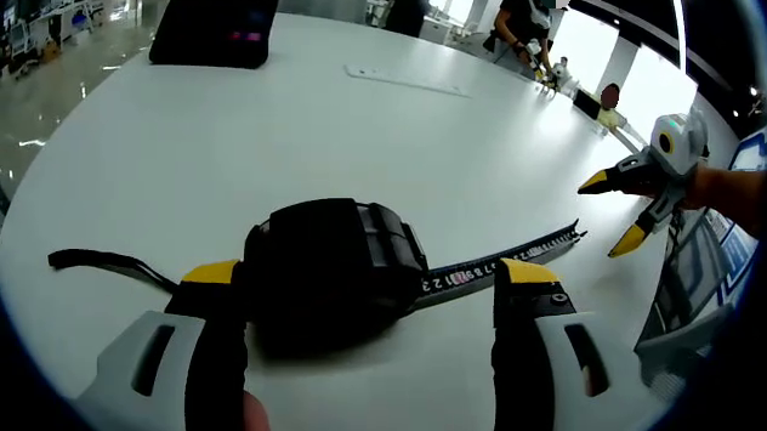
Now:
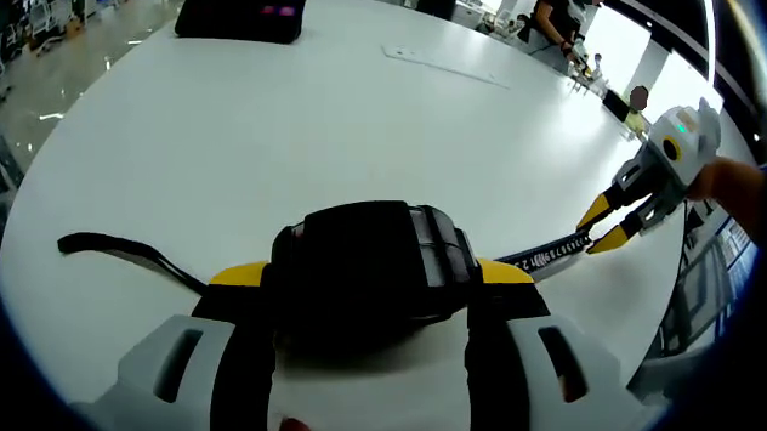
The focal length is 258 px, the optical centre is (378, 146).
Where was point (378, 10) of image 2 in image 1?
[344, 30]
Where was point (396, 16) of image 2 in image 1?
[361, 35]
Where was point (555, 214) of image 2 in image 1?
[528, 216]
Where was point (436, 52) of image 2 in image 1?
[401, 69]
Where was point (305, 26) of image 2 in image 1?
[272, 49]
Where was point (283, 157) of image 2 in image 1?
[254, 179]
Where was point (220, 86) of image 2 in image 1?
[192, 113]
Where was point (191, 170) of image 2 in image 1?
[168, 194]
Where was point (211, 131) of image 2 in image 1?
[185, 157]
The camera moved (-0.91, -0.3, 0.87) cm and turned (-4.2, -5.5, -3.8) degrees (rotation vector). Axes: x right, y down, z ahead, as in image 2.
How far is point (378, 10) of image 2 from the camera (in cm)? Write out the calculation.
Match in image 1: (344, 30)
Lens distortion: too large to triangulate
Depth by eye ~ 78.1 cm
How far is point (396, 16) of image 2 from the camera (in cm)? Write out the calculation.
Match in image 1: (361, 35)
Lens distortion: too large to triangulate
Depth by eye ~ 77.7 cm
